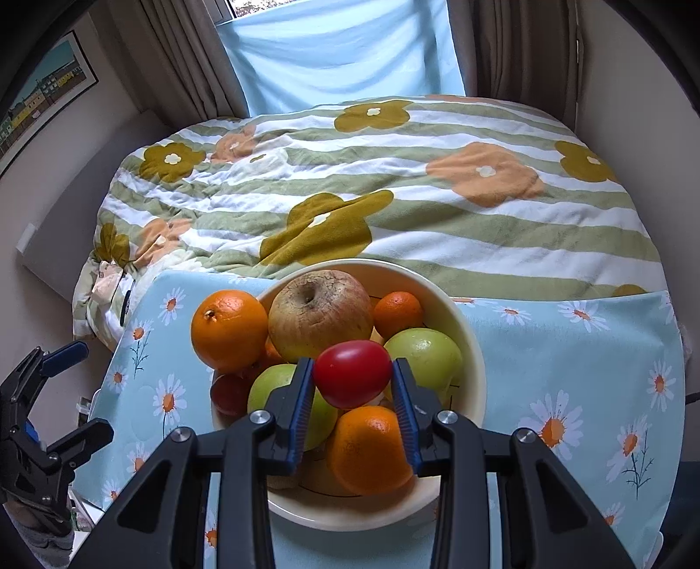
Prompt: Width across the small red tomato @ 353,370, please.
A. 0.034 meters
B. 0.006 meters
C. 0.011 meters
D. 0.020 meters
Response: A.

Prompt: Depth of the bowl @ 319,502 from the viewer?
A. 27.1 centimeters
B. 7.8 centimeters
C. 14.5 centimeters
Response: C.

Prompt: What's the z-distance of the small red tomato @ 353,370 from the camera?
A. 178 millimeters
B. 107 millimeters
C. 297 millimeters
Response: B.

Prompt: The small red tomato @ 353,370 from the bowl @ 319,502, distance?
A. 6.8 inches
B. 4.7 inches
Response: B.

